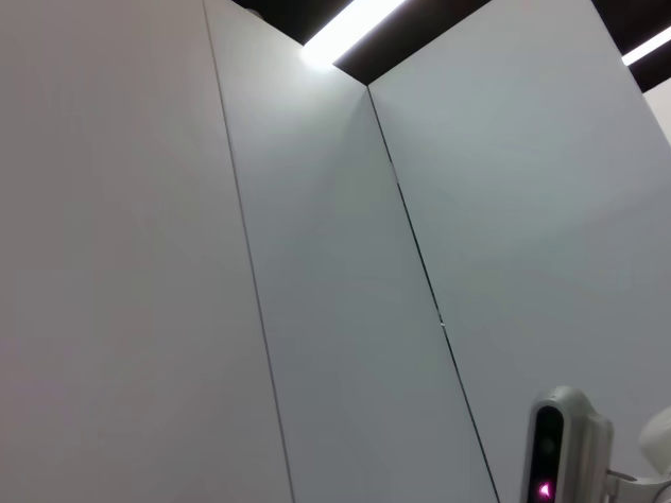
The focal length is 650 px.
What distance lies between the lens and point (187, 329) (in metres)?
0.591

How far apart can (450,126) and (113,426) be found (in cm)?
73.3

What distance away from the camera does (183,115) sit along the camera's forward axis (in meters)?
0.733

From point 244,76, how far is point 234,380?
1.465 ft

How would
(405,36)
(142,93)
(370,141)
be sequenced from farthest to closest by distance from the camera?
1. (405,36)
2. (370,141)
3. (142,93)

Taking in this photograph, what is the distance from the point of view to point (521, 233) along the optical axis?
912mm

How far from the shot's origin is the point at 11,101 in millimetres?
560

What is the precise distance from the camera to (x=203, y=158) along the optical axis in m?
0.724

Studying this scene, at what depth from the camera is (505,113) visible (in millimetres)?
973

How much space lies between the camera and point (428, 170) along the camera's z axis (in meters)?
1.054

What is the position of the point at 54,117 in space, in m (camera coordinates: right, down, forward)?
(-0.254, -0.122, 0.589)

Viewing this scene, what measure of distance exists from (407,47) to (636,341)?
2.358 m

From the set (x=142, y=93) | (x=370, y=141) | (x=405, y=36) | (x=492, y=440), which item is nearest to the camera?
(x=142, y=93)

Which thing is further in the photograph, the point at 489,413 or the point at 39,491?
the point at 489,413

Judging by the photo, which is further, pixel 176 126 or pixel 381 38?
pixel 381 38

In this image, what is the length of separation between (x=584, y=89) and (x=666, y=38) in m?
2.945

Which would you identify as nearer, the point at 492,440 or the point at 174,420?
the point at 174,420

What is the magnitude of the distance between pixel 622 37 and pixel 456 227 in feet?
9.731

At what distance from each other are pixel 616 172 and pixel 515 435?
365 mm

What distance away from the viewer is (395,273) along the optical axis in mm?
942

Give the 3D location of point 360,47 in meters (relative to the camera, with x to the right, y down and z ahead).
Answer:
(0.118, -0.968, 3.080)

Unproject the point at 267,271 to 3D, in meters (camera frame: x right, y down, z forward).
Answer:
(-0.076, 0.022, 0.719)

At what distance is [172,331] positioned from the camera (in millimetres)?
576
